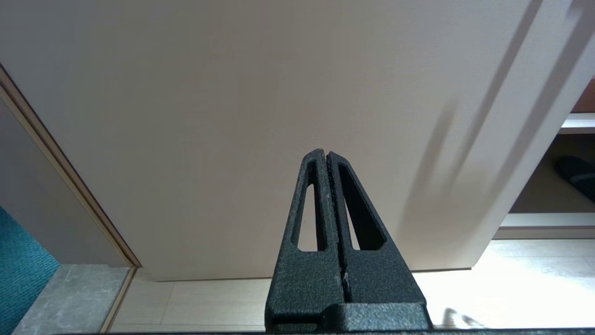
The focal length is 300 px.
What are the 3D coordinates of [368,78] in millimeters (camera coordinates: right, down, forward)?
(113, -153, 489)

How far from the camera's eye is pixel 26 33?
43.3cm

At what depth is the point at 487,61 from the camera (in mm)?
475

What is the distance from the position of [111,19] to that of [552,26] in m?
0.639

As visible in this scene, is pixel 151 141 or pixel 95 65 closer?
pixel 95 65

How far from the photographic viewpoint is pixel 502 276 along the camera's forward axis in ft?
2.814

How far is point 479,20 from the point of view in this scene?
434 millimetres

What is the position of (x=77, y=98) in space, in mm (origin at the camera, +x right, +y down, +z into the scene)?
(-370, -124, 500)

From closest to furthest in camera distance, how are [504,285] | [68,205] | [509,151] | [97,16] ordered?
[97,16], [509,151], [68,205], [504,285]

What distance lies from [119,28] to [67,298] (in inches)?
32.56

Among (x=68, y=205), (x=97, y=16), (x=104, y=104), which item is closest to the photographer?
(x=97, y=16)

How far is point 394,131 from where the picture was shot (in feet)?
1.832

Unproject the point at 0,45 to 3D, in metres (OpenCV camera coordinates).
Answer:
(-0.441, -0.189, 0.443)

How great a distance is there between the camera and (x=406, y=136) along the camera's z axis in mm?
566

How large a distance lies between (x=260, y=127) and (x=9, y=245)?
1098 millimetres

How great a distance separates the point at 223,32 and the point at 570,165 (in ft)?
4.052

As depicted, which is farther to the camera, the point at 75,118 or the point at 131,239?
the point at 131,239

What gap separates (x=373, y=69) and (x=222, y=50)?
235mm

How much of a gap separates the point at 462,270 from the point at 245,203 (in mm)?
664

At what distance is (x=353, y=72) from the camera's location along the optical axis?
481 mm

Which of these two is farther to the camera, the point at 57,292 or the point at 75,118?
the point at 57,292

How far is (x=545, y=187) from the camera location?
101.6 cm

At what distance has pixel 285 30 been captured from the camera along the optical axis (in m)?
0.437
